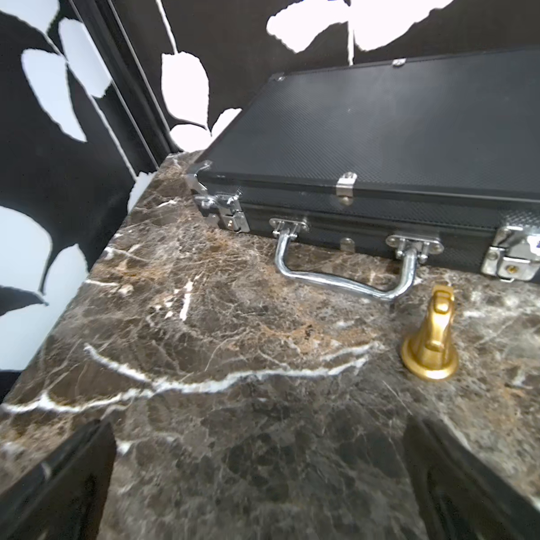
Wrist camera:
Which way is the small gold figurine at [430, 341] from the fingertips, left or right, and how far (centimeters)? Right: 8.4 centimeters
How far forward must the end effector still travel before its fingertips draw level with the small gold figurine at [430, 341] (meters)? Roughly 0.053 meters
